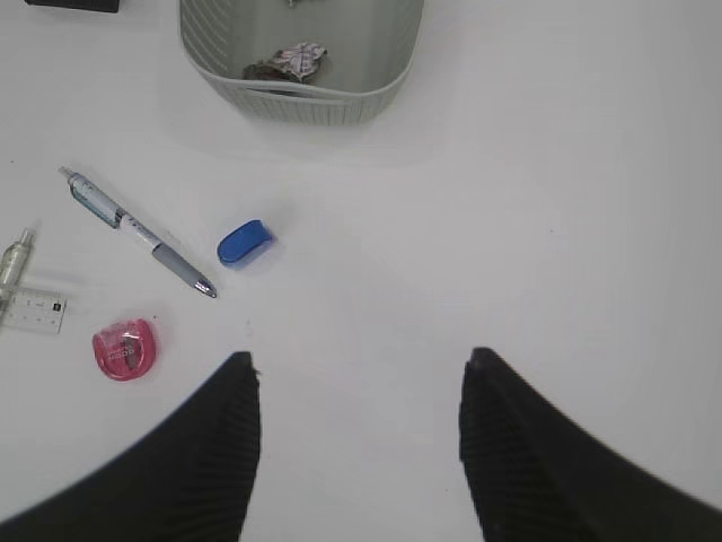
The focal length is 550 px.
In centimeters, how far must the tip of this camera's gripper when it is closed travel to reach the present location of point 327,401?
29.9

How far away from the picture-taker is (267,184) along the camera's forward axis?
0.427 m

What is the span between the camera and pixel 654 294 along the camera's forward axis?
1.401 ft

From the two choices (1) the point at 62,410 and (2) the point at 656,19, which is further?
(2) the point at 656,19

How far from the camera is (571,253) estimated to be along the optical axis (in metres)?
0.429

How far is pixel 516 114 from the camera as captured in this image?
1.452ft

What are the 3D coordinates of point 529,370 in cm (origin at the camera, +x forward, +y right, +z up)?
(41.6, 12.4, -9.0)

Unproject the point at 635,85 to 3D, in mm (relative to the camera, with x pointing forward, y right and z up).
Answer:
(449, 219, 133)

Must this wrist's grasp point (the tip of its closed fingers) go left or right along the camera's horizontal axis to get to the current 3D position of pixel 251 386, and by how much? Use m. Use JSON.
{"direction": "left", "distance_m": 0.020}

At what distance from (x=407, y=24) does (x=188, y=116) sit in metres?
0.180

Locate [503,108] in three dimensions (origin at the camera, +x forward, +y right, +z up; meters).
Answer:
(0.443, 0.112, 0.113)

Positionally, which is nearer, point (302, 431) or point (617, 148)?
point (302, 431)

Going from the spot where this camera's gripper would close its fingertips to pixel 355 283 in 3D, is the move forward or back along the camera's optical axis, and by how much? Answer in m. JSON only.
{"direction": "forward", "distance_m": 0.298}

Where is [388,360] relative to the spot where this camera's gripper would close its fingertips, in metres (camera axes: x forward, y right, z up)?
(0.291, 0.020, -0.057)

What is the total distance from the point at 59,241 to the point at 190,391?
0.148 meters

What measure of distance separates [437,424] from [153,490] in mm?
361

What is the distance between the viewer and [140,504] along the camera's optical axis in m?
0.067

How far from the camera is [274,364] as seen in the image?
1.341ft

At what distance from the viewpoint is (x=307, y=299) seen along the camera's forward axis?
0.416 meters

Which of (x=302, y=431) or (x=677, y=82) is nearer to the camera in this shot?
(x=302, y=431)

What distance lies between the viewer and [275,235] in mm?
422

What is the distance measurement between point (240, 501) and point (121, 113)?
396 millimetres

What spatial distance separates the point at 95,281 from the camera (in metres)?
0.411

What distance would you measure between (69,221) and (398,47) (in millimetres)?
279

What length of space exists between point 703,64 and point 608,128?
0.320 ft
